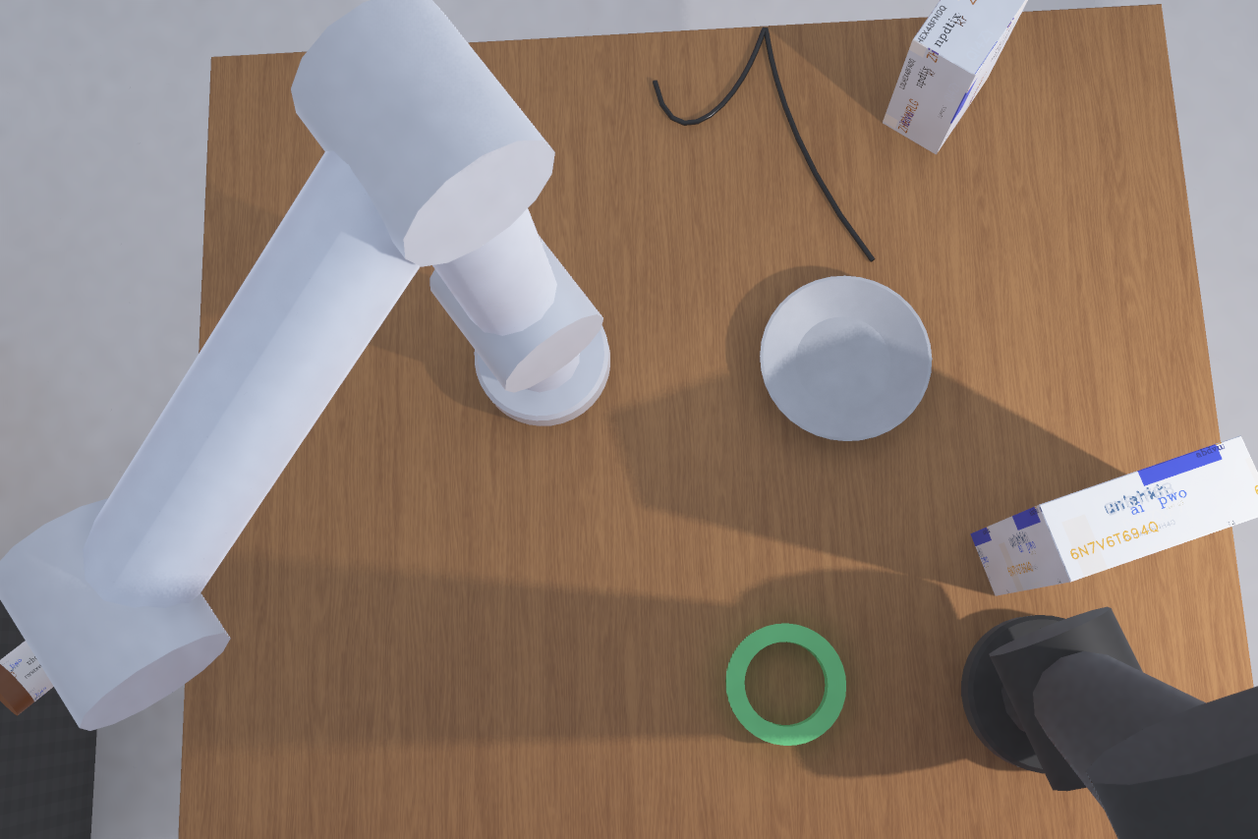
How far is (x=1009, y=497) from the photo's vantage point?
1.116 meters

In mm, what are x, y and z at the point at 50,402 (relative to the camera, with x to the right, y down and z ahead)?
(-1060, -32, 2137)

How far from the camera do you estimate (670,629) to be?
1.107 m

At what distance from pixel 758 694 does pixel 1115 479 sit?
38.3 centimetres

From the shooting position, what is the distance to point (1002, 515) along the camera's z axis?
1.113 metres

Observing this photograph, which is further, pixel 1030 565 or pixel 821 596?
pixel 821 596

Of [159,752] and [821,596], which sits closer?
[821,596]

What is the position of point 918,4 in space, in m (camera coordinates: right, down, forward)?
(0.547, -0.785, 2.207)

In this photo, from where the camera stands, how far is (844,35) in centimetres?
121.8

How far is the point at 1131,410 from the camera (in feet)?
3.696

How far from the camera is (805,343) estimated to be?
1152 millimetres

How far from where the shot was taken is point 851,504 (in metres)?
1.122

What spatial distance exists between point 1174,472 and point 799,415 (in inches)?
13.59

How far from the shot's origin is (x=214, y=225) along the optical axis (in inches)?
47.71

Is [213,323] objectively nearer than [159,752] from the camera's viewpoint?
Yes

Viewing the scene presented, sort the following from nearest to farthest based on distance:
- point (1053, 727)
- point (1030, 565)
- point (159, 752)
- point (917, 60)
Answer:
point (1053, 727)
point (1030, 565)
point (917, 60)
point (159, 752)

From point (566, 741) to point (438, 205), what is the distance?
2.098 ft

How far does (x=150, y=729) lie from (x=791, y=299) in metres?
1.466

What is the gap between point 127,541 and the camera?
0.688 metres

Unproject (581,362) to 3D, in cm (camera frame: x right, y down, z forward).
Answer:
(-4.6, -5.6, 112.7)

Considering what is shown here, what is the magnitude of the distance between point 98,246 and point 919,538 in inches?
68.01

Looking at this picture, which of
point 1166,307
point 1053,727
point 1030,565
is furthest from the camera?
point 1166,307

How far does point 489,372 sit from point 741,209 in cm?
30.6
